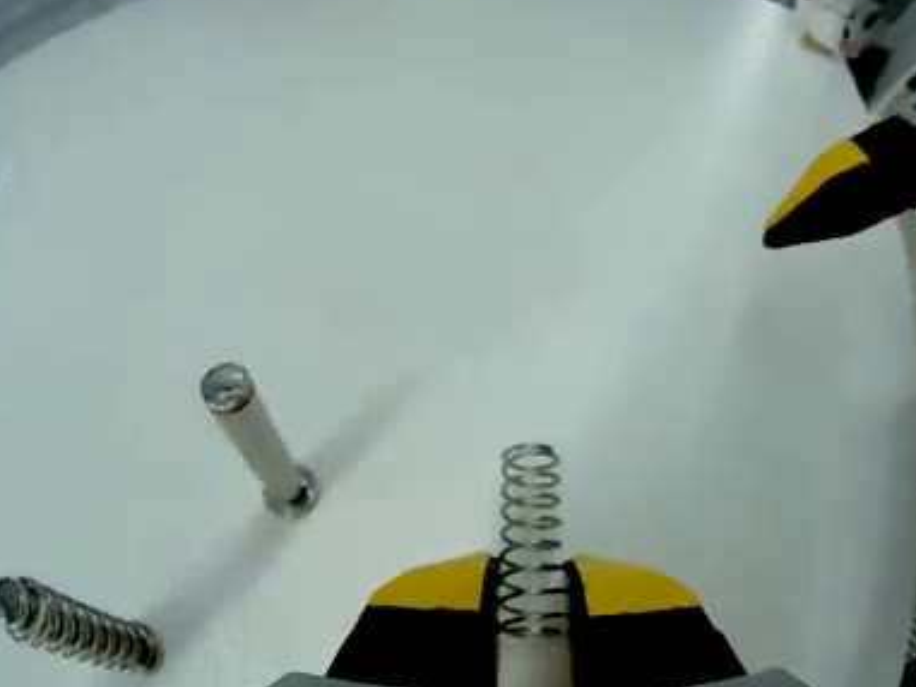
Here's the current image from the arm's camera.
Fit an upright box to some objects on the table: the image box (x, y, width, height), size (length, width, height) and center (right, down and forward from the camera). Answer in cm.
silver metal rod: [200, 363, 120, 156]; [1.3, 1.2, 5.8]; [-4.8, 2.8, 12.0] cm

